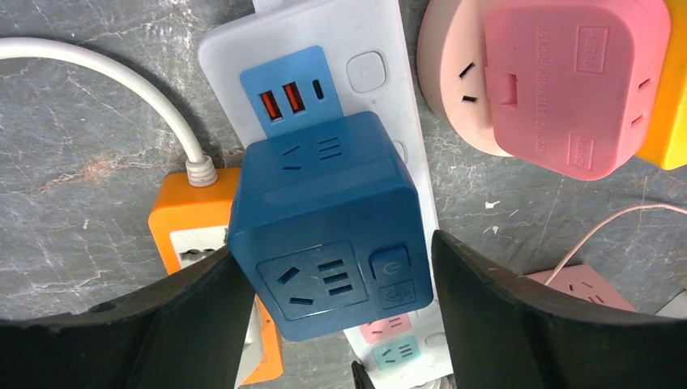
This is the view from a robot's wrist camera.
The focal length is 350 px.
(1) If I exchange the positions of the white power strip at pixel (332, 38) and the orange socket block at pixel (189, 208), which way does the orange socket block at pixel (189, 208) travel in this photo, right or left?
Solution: right
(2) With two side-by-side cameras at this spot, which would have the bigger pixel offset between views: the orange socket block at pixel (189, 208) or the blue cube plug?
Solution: the blue cube plug
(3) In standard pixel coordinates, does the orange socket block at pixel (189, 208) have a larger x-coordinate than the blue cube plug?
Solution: no
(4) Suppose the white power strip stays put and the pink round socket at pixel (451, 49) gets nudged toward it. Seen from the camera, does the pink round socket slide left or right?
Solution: left
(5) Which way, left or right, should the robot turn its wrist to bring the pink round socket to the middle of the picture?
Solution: right
